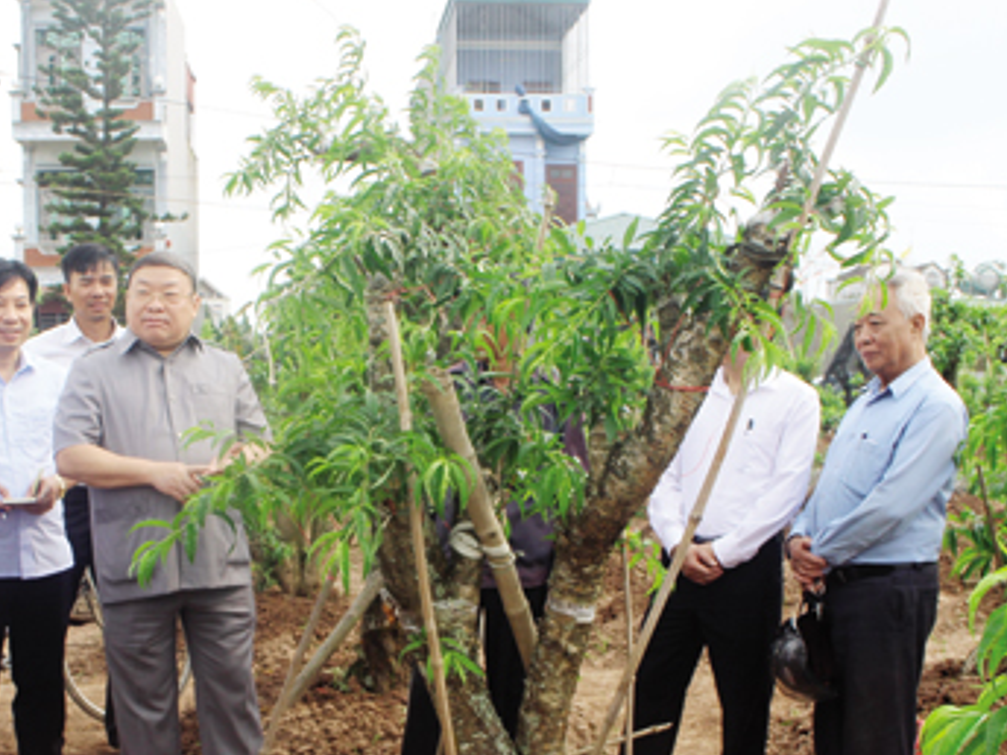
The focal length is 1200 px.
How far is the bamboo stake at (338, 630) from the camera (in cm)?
276.8
